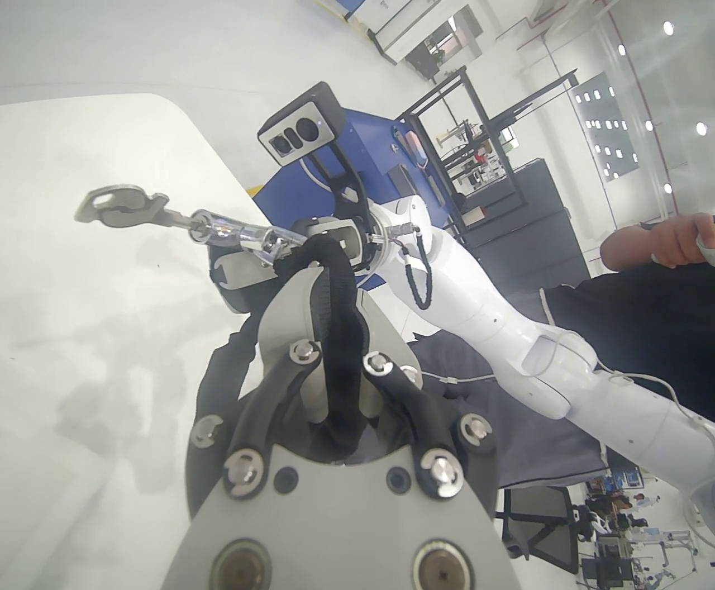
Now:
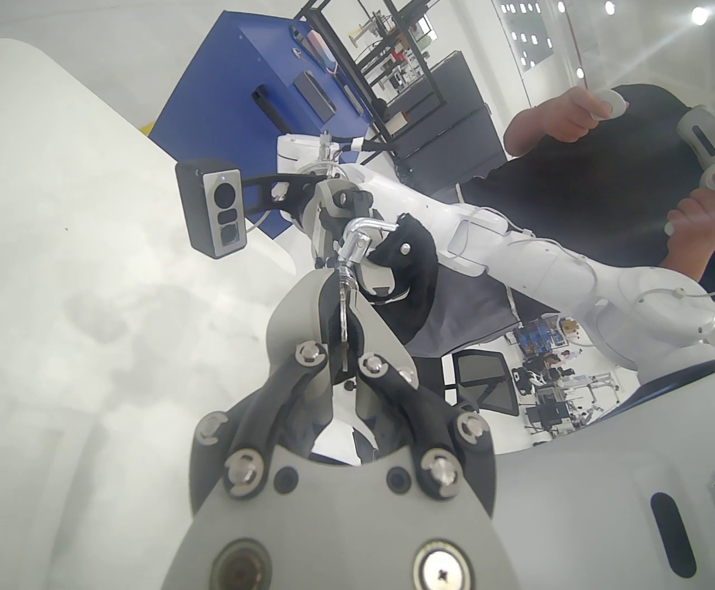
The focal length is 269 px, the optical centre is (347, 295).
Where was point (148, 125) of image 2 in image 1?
[256, 188]
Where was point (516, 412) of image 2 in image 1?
[574, 569]
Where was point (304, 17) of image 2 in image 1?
[403, 120]
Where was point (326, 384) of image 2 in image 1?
on the gripper
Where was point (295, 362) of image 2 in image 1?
on the gripper
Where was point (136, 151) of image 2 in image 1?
[239, 210]
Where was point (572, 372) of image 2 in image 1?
[644, 523]
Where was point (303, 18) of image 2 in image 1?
[402, 120]
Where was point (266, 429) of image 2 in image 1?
on the gripper
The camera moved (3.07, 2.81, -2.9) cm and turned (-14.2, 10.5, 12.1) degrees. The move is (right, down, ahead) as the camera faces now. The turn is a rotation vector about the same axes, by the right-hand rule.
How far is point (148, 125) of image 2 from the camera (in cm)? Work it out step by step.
Match in image 1: (256, 188)
Lens distortion: too large to triangulate
Estimated depth ≈ 121.0 cm
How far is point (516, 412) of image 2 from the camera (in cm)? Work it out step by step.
Match in image 1: (574, 569)
Lens distortion: too large to triangulate
Estimated depth ≈ 152.3 cm
